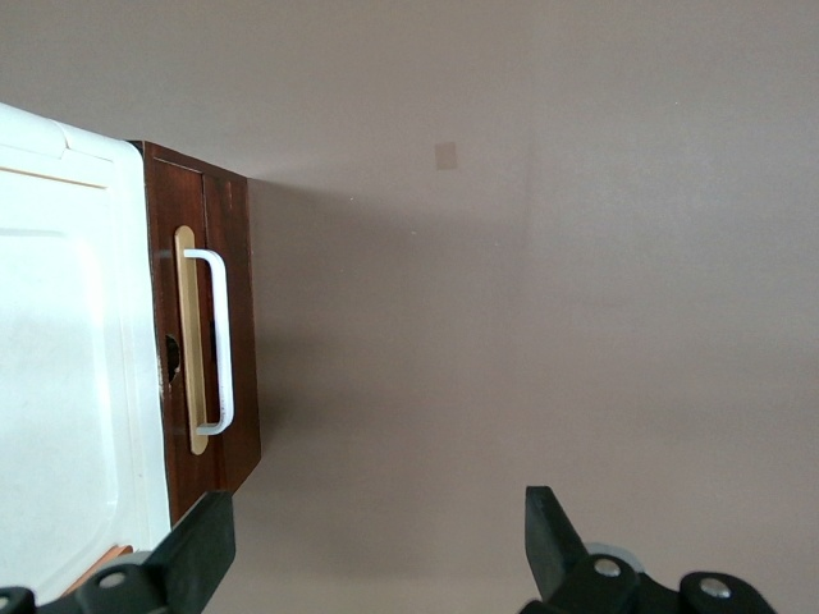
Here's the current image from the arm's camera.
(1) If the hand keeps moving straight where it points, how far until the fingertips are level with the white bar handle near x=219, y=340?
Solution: 0.283 m
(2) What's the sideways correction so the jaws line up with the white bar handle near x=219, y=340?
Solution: 0.160 m to the left
